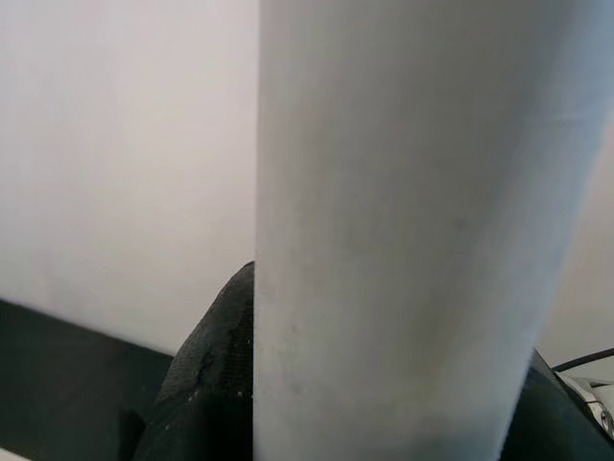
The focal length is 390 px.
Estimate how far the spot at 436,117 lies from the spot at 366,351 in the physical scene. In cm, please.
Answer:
about 3.4 centimeters
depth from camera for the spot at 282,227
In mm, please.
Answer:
about 62 millimeters
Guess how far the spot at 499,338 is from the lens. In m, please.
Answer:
about 0.058 meters
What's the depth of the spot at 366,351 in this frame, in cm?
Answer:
about 5.6 centimeters
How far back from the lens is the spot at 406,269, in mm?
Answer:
about 52 millimeters
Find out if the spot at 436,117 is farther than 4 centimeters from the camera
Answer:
yes
